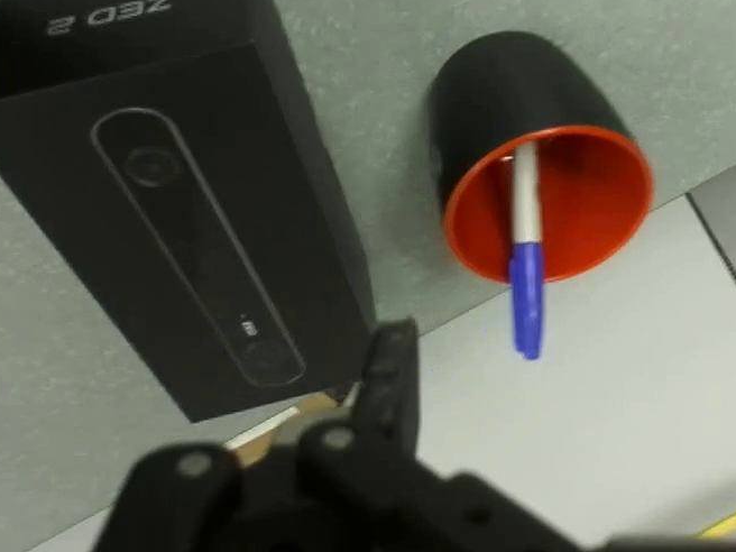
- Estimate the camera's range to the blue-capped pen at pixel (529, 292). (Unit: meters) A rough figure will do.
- 0.35 m
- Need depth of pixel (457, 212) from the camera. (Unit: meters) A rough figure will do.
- 0.36 m
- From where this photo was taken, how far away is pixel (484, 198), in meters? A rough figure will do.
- 0.39 m
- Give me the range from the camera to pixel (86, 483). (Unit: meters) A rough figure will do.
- 0.60 m
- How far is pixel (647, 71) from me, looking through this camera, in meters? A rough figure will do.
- 0.39 m
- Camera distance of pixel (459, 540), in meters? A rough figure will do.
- 0.09 m
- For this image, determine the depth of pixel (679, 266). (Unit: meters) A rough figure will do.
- 0.78 m
